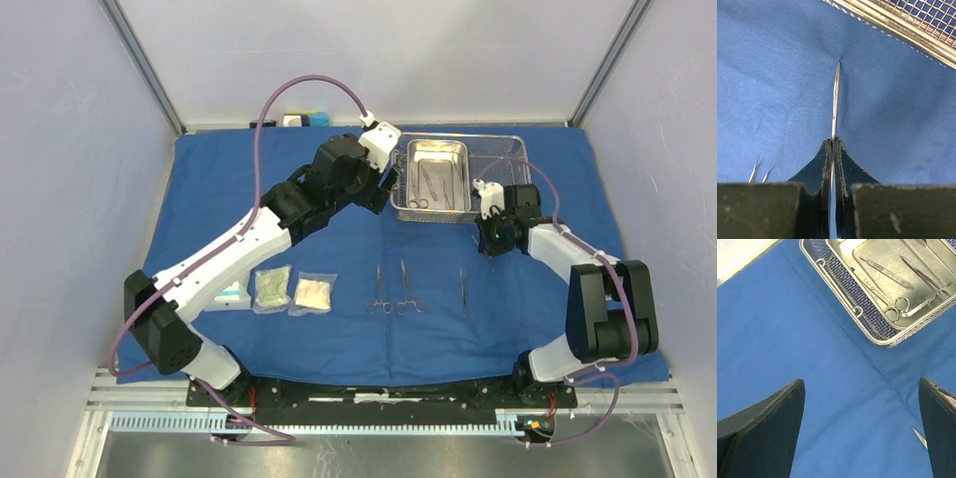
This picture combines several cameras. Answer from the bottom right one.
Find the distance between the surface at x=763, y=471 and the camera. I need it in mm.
Close to 91 mm.

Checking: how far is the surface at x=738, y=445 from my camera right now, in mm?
Somewhere near 74 mm.

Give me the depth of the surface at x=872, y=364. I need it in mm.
Close to 415 mm.

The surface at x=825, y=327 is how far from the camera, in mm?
It's 451 mm away.

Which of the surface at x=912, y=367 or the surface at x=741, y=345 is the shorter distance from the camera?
That's the surface at x=912, y=367.

